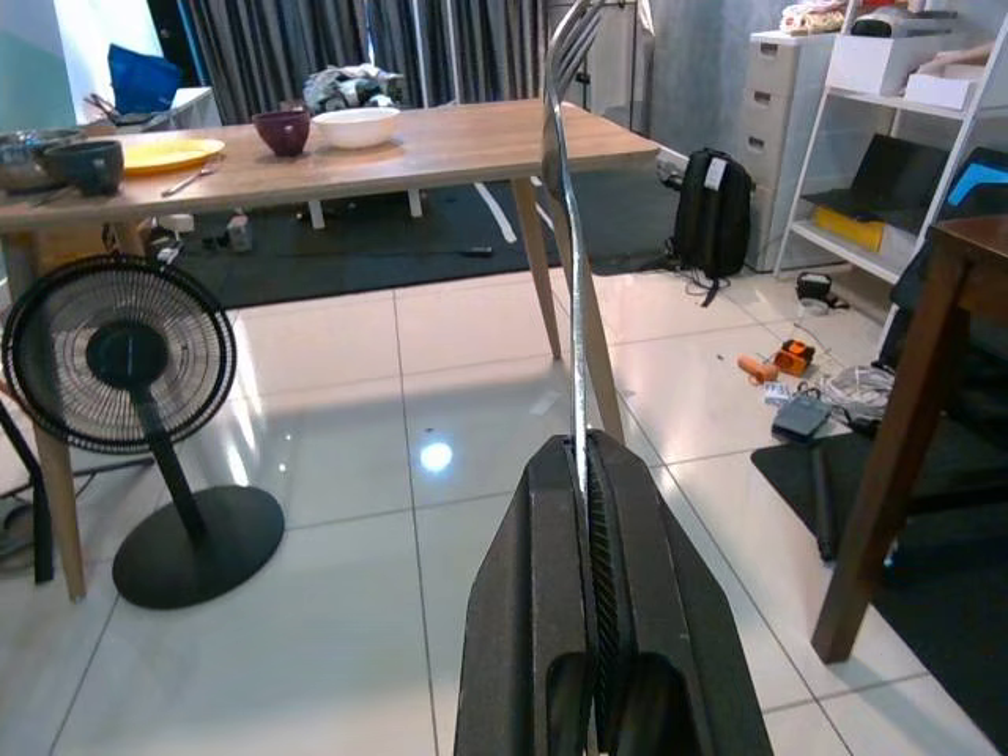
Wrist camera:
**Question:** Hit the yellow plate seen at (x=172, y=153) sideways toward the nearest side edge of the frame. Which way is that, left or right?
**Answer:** Left.

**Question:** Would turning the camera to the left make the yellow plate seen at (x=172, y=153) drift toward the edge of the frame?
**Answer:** No.

